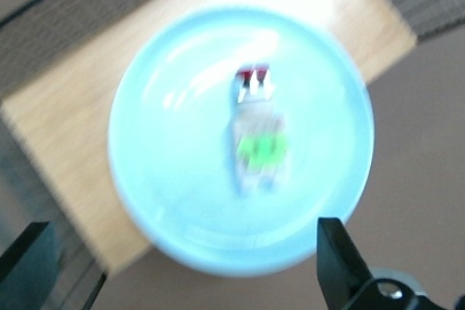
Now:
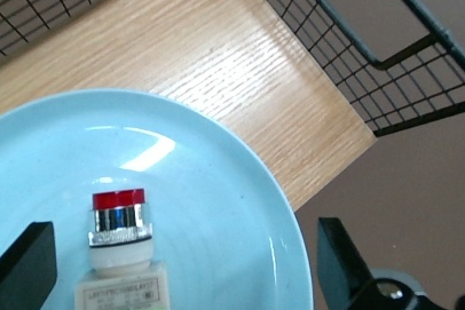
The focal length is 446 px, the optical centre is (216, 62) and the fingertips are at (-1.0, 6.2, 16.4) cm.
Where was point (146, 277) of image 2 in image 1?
[274, 117]
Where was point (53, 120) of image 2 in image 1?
[206, 23]
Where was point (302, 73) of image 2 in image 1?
out of view
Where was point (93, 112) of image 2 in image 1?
[231, 19]
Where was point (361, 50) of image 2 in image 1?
out of view
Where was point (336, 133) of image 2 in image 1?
[390, 37]
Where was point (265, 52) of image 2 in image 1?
out of view
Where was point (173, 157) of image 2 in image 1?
[283, 48]
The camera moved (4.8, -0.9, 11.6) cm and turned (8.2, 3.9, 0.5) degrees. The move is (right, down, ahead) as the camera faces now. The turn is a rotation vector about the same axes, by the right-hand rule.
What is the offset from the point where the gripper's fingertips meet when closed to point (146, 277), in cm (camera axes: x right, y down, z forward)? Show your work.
Match in image 1: (274, 117)
Lens distortion: small
Without the rotation = (274, 117) rotated by (-8.2, -3.9, -0.5) degrees = (245, 182)
Shift in x = 245 − 146 = 99 px
Pixels from centre = 245 − 216 = 29 px
Depth = (focal length × move right − pixels from centre × move ahead) ÷ shift = (446 × 4.8 − 29 × 11.6) ÷ 99 = (2140.8 − 336.4) ÷ 99 = 1804.4 ÷ 99 = 18.2 cm
Right of the camera = (x − centre x) × depth ÷ focal length = (146 − 216) × 18.2 ÷ 446 = -2.9 cm
Down from the camera = (y − centre y) × depth ÷ focal length = (277 − 62) × 18.2 ÷ 446 = 8.8 cm
From the fingertips = (right, down, depth) − fingertips = (-2.9, 8.8, 18.2) − (-1.0, 6.2, 16.4) = (-1.9, 2.6, 1.8) cm
Between the fingers? no
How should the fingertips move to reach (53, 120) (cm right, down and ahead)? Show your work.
Match in image 1: (206, 23)
Lens distortion: small
Without the rotation = (206, 23) rotated by (-8.2, -3.9, -0.5) degrees = (175, 87)
Shift in x = 175 − 53 = 122 px
Pixels from centre = 175 − 216 = -41 px
Depth = (focal length × move right − pixels from centre × move ahead) ÷ shift = (446 × 4.8 − (-41) × 11.6) ÷ 122 = (2140.8 − (-475.6)) ÷ 122 = 2616.4 ÷ 122 = 21.4 cm
Right of the camera = (x − centre x) × depth ÷ focal length = (53 − 216) × 21.4 ÷ 446 = -7.8 cm
Down from the camera = (y − centre y) × depth ÷ focal length = (120 − 62) × 21.4 ÷ 446 = 2.8 cm
From the fingertips = (right, down, depth) − fingertips = (-7.8, 2.8, 21.4) − (-1.0, 6.2, 16.4) = (-6.8, -3.4, 5.0) cm
Between the fingers? no
